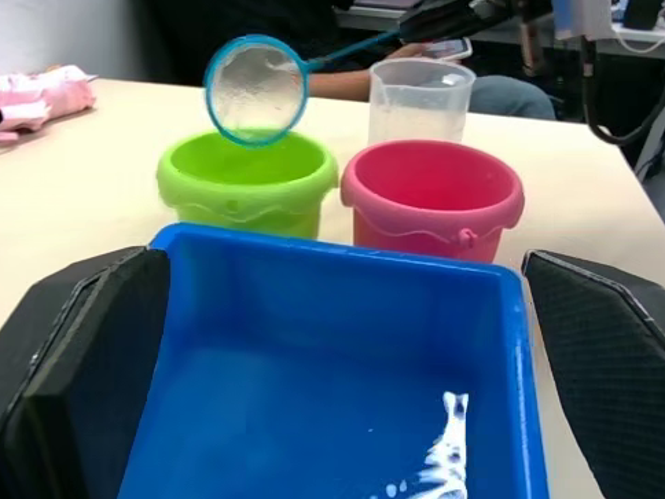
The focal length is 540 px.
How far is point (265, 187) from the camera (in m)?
0.350
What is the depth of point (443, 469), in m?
0.259
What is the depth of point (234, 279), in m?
0.310
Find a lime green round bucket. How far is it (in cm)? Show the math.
Location: (268, 189)
Opposite edges: (160, 166), (330, 190)
Span in the image = sqrt((330 - 160)^2 + (190 - 166)^2) = 172 px
Real span: about 11.5 cm
Depth = focal length * real span / span in the image = 540 * 11.5 / 172 = 36.1 cm
